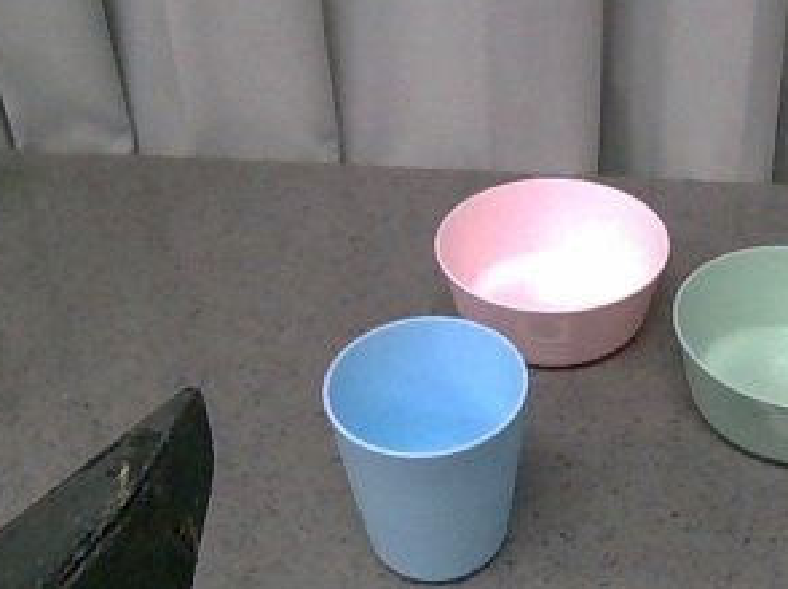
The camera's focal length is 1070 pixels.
Input: What size is the cup at pixel (427,392) along its longest edge?
Output: Approximately 10.3 centimetres
